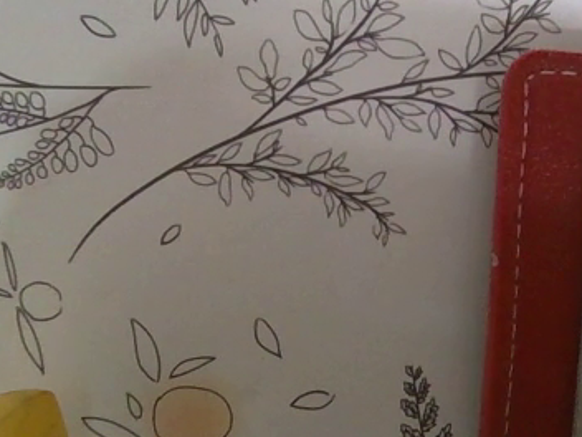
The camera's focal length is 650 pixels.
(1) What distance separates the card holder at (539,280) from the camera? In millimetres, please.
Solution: 93 mm
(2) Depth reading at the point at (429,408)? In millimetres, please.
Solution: 102 mm
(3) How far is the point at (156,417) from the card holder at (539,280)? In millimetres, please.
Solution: 64 mm
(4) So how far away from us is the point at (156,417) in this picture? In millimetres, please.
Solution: 109 mm
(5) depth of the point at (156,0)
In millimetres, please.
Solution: 100 mm
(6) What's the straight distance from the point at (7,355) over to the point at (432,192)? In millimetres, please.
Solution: 73 mm
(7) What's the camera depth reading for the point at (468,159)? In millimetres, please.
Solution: 96 mm
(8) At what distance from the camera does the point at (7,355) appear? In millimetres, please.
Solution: 111 mm
